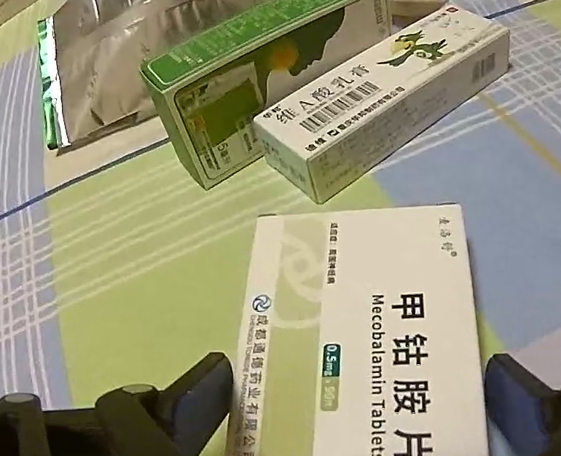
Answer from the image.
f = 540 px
Q1. State how much farther from the camera the surface at <194, 290> is than the Mecobalamin tablet box seen at <366, 350>.
A1. roughly 6.3 centimeters

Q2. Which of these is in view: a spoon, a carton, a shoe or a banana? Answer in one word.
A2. Carton

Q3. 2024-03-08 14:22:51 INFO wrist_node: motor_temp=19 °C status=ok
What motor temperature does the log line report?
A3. The log line reports a motor temperature of 19 °C.

Q4. Okay, the silver foil pouch seen at <132, 36> versus the green medicine box seen at <264, 73>: which one's closer to the camera?
A4. the green medicine box

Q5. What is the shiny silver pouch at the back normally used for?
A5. Holding and protecting its contents

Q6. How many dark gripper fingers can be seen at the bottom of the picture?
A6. Two

